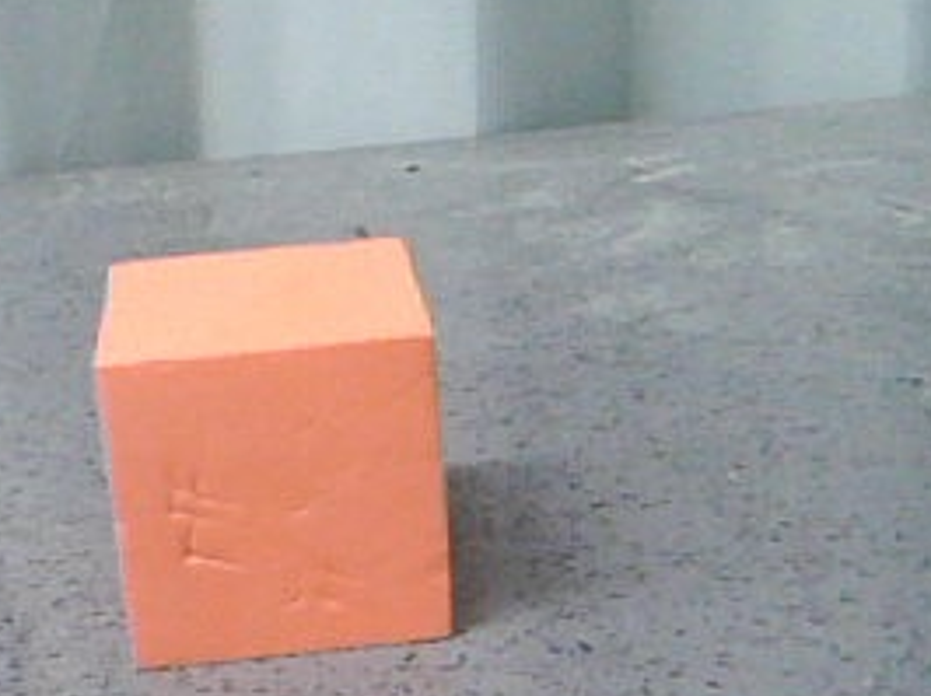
Measured side to side, is the orange block larger than 100 millimetres?
[a] No
[b] Yes
Answer:
a
From the camera, how far is the orange block?
[a] 297 millimetres
[b] 505 millimetres
Answer:
a
